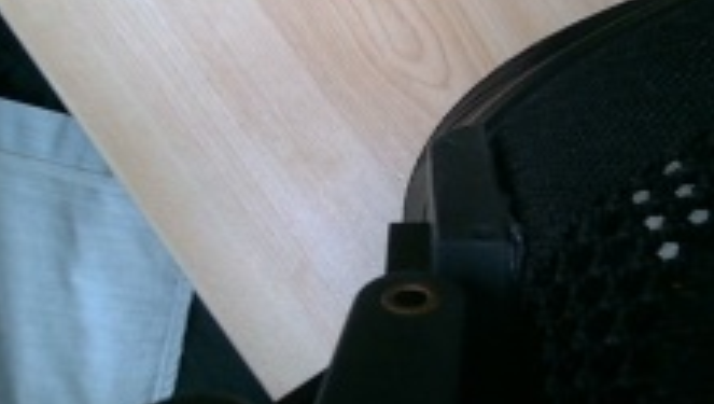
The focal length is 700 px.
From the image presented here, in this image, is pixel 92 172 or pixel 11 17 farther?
pixel 92 172

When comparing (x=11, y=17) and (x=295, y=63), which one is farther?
(x=11, y=17)

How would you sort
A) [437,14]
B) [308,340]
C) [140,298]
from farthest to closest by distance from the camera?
1. [140,298]
2. [308,340]
3. [437,14]

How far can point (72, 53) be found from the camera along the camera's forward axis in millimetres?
272

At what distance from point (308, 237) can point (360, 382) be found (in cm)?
19.3

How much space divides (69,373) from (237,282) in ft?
0.42

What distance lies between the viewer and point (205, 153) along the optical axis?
26.3 centimetres

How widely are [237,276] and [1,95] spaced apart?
17.5 centimetres

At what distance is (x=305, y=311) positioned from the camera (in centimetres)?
26.0

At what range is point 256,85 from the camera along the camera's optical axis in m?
0.26

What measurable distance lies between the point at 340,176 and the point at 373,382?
189 mm

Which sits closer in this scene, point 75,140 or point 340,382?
point 340,382

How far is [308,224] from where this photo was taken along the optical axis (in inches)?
10.10

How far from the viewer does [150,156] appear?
0.27 meters

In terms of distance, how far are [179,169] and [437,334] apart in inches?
8.30

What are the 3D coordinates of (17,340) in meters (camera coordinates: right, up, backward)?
(-0.150, -0.061, -0.341)

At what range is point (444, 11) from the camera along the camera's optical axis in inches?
9.33

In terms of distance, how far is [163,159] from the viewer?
0.27 m

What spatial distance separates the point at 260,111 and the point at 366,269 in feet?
0.22

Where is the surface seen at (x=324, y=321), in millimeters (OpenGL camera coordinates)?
(-11, -42, -259)

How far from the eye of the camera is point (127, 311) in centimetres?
34.2

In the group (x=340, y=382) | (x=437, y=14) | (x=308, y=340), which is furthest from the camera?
(x=308, y=340)

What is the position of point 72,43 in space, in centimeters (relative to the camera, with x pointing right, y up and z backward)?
(-10.5, 6.0, -27.1)
